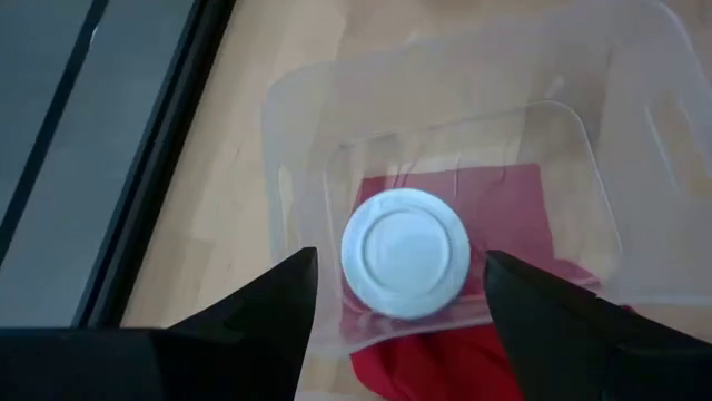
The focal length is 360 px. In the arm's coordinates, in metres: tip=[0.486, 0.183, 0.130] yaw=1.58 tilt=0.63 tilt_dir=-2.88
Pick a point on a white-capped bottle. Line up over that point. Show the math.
White-capped bottle: pixel (403, 253)
Where the gripper would land: (396, 271)
Offset right in the picture ~ 0.002 m
Offset up in the picture ~ 0.006 m
Picture right, in the arm's axes = (cos(yaw), sin(yaw)) = (cos(1.58), sin(1.58)) = (-0.009, 1.000)
Picture up, in the arm's axes = (-sin(yaw), cos(yaw)) = (-1.000, -0.009)
Move = offset right * picture right + offset up * picture up = 0.002 * (-0.009, 1.000) + 0.006 * (-1.000, -0.009) = (-0.006, 0.002) m
Target = tip + move = (0.486, 0.183) + (-0.006, 0.002) = (0.480, 0.185) m
Length of the move = sqrt((-0.006)**2 + 0.002**2) = 0.006 m
Already lined up (within 0.02 m)? 0.006 < 0.02, so yes
